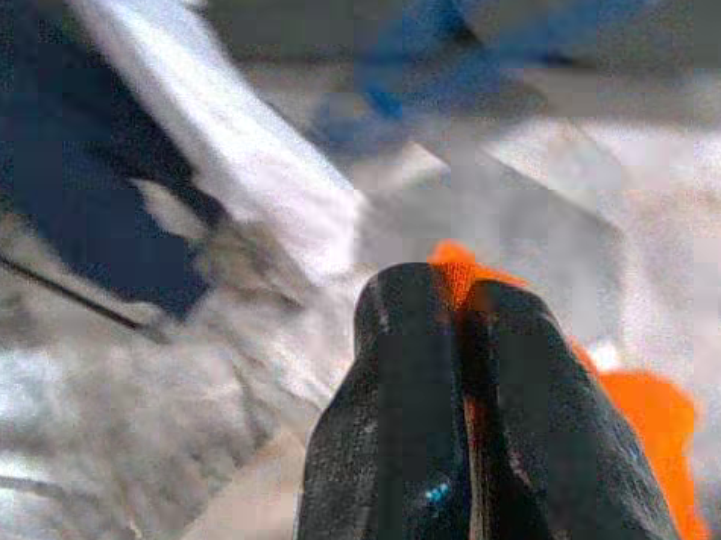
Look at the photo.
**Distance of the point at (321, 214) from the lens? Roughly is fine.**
35 in

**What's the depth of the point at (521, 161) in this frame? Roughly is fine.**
41 in

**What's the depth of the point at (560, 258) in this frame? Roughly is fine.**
37 in

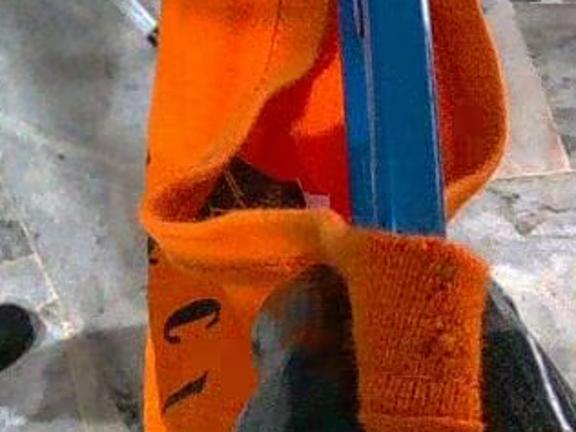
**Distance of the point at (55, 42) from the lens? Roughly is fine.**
37 in

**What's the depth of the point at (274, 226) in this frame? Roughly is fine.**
4 in

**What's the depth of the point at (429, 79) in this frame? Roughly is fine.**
3 in

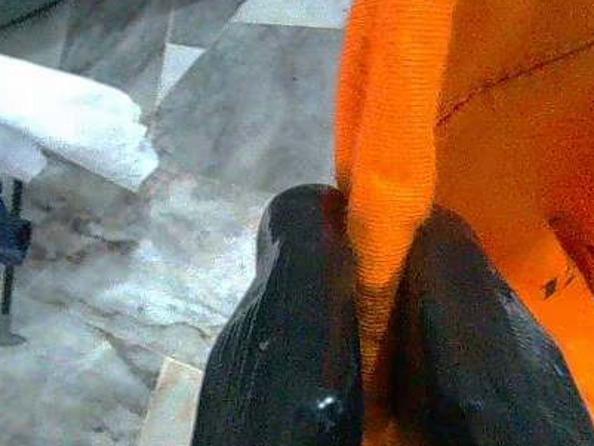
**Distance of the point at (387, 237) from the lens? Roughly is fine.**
3 in

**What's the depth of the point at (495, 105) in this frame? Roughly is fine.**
4 in

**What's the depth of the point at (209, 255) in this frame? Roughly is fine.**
38 in

